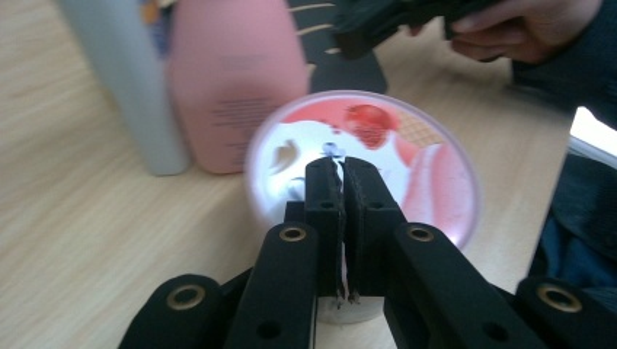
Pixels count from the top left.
### Which is closer to the camera if you compare the spot at (117, 140) and the spot at (374, 189)? Tell me briefly.
Going with the spot at (374, 189).

### Which is closer to the camera if you compare the spot at (408, 87) and the spot at (185, 163)? Tell me briefly.
Going with the spot at (185, 163).

### Which is closer to the camera if you compare the spot at (143, 188) and the spot at (322, 60)? Tell me briefly.
Going with the spot at (143, 188).

### Please determine how far apart the spot at (143, 188) and the spot at (322, 60) are. Tell me briefly.
Close to 7.3 inches.

### depth from camera for the spot at (396, 157)
Tell me briefly.
Depth: 5.3 inches.

